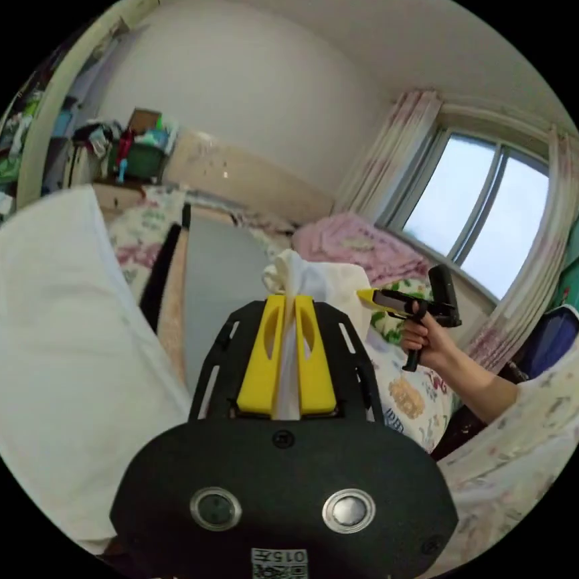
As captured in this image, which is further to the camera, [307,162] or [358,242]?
[307,162]

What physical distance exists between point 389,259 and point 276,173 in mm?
1820

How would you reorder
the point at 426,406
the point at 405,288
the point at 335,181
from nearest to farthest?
the point at 426,406, the point at 405,288, the point at 335,181

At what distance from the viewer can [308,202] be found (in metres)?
2.578

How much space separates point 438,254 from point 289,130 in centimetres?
240.2

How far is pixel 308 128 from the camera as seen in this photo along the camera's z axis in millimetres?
2026

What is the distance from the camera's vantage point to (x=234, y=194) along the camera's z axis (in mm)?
2213

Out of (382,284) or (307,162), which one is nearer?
(382,284)

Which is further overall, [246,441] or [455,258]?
[455,258]

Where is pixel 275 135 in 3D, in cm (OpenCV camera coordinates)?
(-18.0, -200.4, 197.6)

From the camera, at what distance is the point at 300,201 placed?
2.540 metres

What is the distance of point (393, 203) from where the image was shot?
2262 millimetres

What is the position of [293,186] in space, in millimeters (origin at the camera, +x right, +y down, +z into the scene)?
(57, -1426, 2394)

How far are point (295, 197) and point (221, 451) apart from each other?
2791mm

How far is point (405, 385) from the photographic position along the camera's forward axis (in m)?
0.815

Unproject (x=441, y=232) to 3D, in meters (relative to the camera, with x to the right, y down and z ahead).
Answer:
(1.833, -0.691, 1.781)

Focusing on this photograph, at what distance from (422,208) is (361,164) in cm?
119.2

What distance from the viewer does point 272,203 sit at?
2.429 m

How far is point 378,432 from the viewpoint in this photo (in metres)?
0.045

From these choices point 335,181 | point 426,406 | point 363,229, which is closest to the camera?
point 426,406

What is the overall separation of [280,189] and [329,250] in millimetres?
1401

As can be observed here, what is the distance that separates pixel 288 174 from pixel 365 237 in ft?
4.804

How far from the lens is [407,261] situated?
4.611 ft
